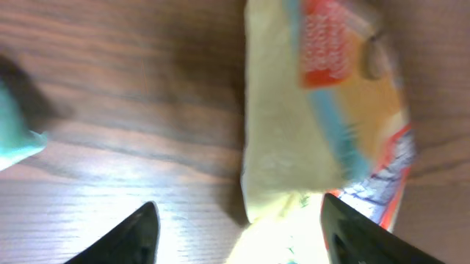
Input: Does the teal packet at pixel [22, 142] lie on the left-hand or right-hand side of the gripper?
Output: Left.
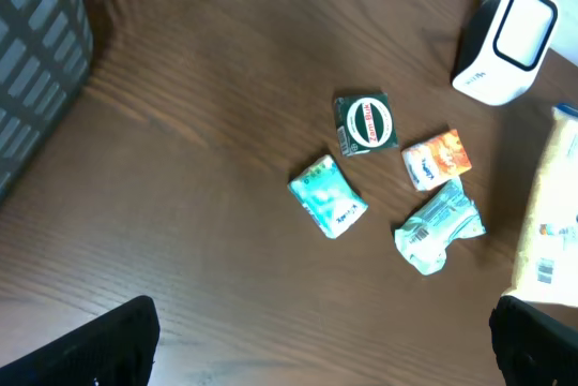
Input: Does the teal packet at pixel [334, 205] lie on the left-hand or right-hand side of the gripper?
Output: Right.
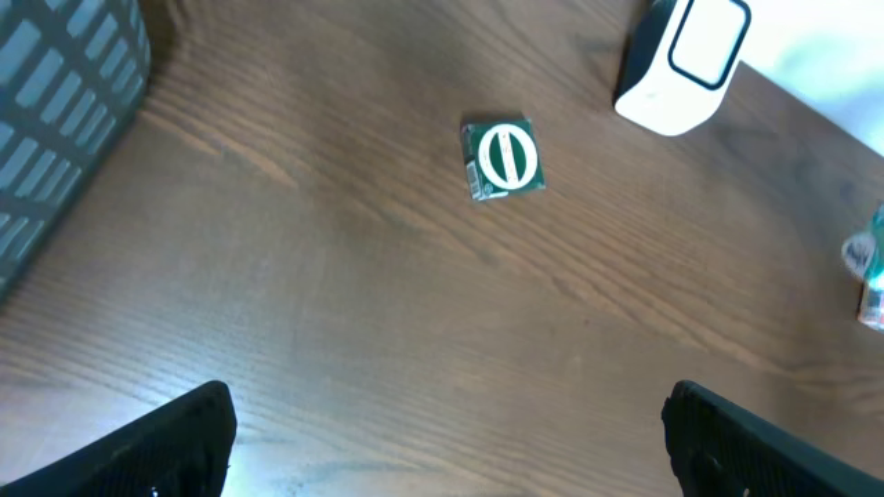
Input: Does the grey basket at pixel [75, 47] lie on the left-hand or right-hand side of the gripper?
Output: Left.
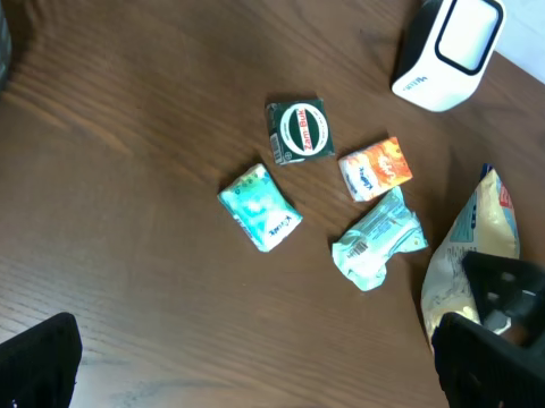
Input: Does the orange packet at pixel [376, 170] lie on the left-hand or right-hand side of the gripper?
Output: Right.
